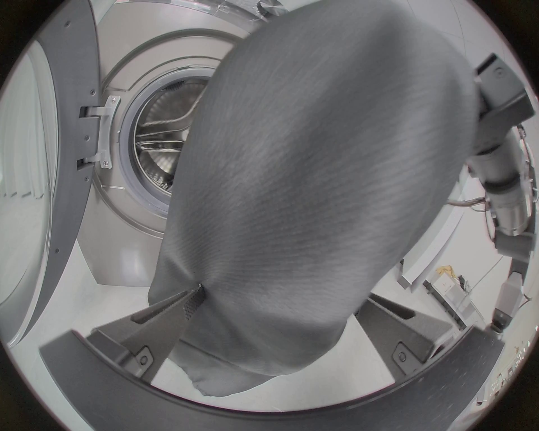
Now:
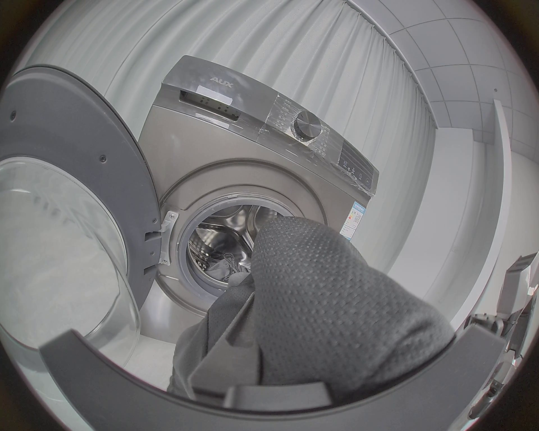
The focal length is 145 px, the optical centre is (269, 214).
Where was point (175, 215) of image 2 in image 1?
[117, 98]
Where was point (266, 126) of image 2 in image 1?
[226, 3]
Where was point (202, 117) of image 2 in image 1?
out of view
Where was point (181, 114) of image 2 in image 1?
out of view
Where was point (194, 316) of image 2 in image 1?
[153, 239]
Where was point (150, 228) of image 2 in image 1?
[86, 101]
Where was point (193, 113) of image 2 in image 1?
out of view
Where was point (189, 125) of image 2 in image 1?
out of view
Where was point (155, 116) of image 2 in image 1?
out of view
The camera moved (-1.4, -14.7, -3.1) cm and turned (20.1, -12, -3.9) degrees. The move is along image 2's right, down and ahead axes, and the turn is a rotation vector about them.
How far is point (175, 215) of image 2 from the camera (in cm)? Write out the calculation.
Match in image 1: (117, 98)
Lens distortion: too large to triangulate
Depth ≈ 26.4 cm
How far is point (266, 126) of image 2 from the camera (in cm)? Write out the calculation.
Match in image 1: (226, 3)
Lens distortion: too large to triangulate
Depth ≈ 24.7 cm
